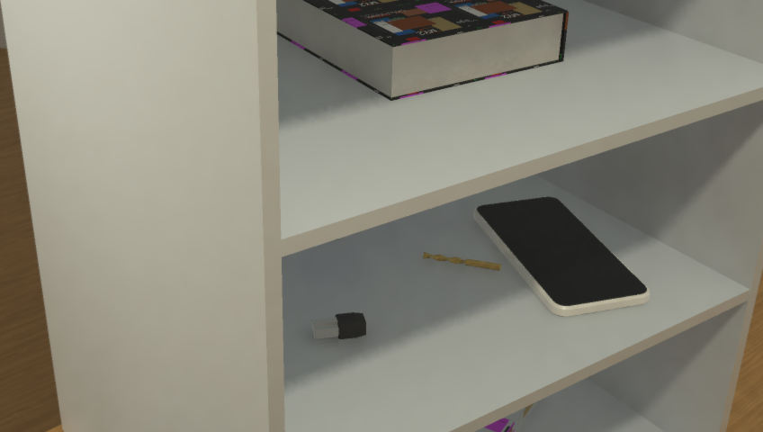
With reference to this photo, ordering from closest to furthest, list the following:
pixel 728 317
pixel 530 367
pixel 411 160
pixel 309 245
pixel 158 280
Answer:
pixel 309 245 → pixel 411 160 → pixel 158 280 → pixel 530 367 → pixel 728 317

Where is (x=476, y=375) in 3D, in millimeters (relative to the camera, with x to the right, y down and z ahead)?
(56, 94, 633)

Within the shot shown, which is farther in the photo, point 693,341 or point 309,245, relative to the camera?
point 693,341

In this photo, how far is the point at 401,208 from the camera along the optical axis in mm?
497

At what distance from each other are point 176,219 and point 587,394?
0.457 m

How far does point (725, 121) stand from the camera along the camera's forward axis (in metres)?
0.707

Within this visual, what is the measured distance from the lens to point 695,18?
2.311 ft

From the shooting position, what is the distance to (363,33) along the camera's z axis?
0.612 m

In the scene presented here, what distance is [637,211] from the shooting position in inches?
31.21

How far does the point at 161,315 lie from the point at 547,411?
380 mm

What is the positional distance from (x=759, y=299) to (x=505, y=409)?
0.505 m

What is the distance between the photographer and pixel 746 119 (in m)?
0.693

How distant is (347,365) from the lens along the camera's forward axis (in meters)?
0.639

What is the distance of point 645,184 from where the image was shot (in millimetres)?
779

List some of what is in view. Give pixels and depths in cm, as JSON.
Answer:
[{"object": "plug", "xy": [340, 326], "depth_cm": 65.6}]

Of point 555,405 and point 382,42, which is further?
point 555,405

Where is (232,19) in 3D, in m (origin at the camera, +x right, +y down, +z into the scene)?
(-0.059, -0.078, 0.425)

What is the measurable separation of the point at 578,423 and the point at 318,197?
42.2cm
